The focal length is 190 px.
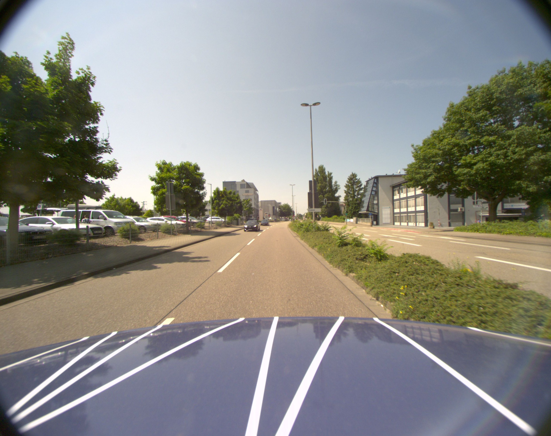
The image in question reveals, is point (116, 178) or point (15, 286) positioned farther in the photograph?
point (116, 178)

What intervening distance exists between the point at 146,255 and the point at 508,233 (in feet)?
79.7

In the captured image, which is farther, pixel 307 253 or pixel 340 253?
pixel 307 253

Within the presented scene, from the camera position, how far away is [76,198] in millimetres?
8922

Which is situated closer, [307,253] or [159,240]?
[307,253]

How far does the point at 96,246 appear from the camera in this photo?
994 centimetres

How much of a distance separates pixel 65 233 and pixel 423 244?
61.3ft

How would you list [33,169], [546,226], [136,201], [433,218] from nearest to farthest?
[33,169], [546,226], [433,218], [136,201]

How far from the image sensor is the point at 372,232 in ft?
71.0

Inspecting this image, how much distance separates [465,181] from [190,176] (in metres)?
27.2

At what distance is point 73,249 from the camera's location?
883cm

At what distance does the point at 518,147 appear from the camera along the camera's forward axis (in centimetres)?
1674

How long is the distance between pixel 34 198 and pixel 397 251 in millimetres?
14413

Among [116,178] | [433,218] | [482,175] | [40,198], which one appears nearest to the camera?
[40,198]

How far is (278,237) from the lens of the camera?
16345 millimetres

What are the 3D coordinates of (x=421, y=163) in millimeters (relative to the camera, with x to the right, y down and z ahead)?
(17686, -6906, 23543)

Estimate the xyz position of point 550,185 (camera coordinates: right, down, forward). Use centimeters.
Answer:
(2435, -311, 1720)

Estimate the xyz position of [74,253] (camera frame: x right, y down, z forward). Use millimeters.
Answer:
(-8779, 1447, 8414)

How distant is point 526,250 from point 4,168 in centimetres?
2195

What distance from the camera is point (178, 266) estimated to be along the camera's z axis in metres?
7.05

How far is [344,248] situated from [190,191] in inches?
655

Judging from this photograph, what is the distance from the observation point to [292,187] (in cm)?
5028

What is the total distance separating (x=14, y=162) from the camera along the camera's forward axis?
591cm
